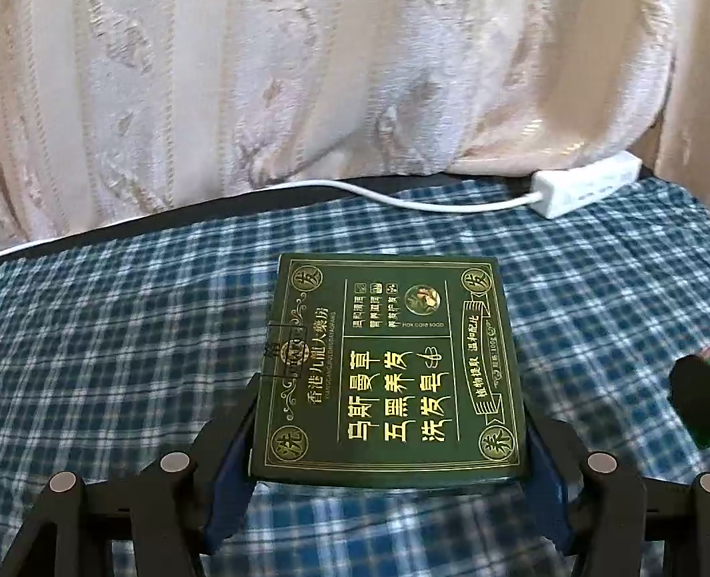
More than 20 cm between the camera and the flat green soap box located at column 389, row 368? Return a boolean. Answer: false
More than 30 cm between the camera and the point at column 283, row 508? Return a boolean. Answer: false
More than 60 cm between the camera and the point at column 61, row 170? Return a boolean. Answer: false
More than 91 cm between the camera and the point at column 581, row 184? Return a boolean. Answer: false
More than 10 cm between the camera and the point at column 417, row 458? Return a boolean. Answer: false
